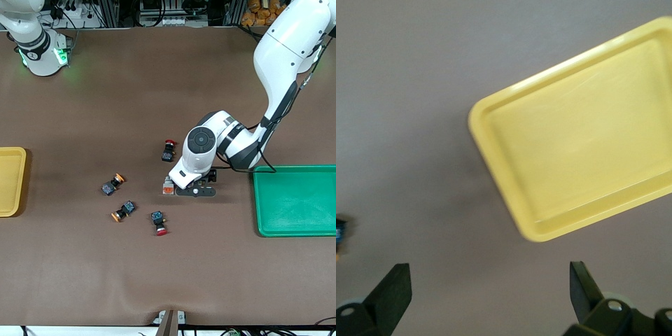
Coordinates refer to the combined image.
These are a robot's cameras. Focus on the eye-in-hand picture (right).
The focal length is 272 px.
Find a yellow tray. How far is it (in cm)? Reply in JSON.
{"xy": [598, 134], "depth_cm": 44.2}
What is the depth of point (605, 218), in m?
0.492
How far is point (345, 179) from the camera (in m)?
0.462
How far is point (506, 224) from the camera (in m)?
0.493
